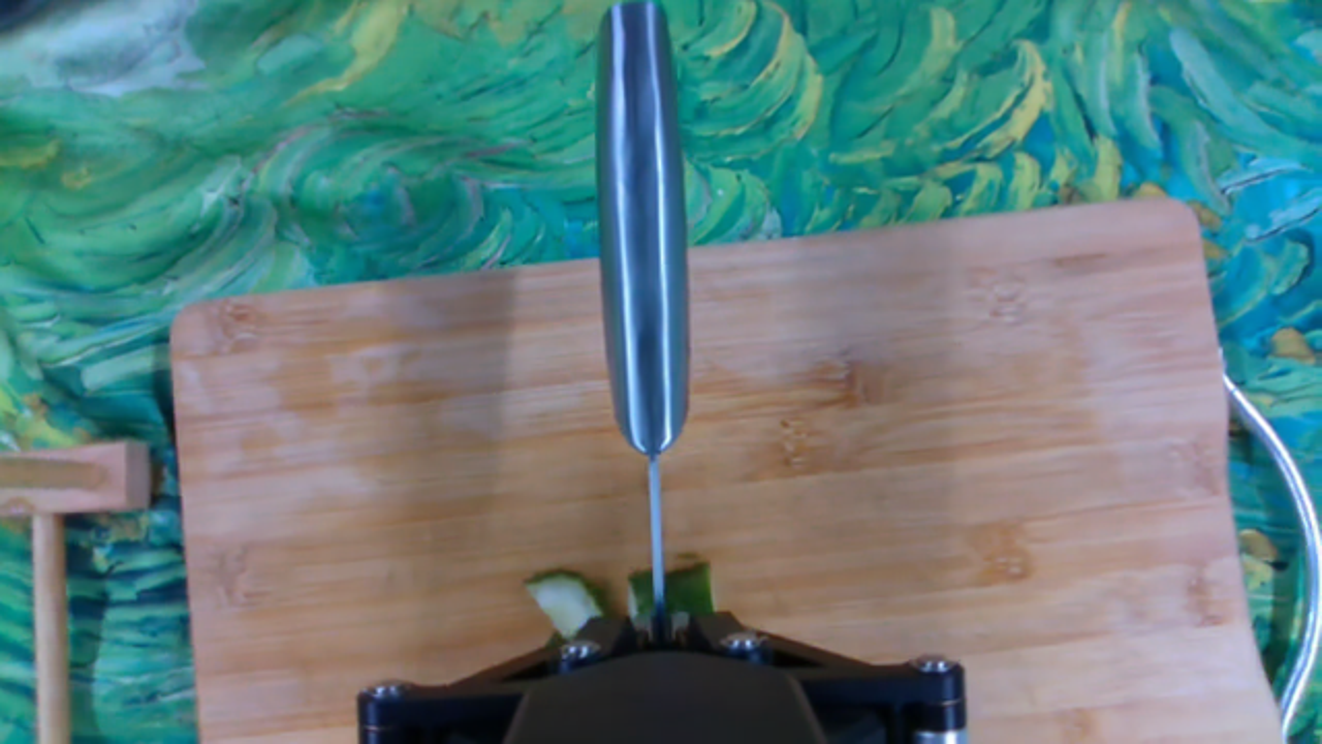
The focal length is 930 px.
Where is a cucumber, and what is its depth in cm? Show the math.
Pixel: (562, 592)
Opposite edges: (543, 613), (587, 581)
Size in pixels = √((587 − 543)² + (613 − 581)²) = 54 px
Actual size ≈ 1.7 cm
Distance from the camera = focal length × actual size / size in pixels = 930 × 1.7 / 54 = 29.3 cm
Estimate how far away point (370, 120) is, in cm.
33.0
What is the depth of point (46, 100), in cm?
33.2
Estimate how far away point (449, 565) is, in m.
0.305
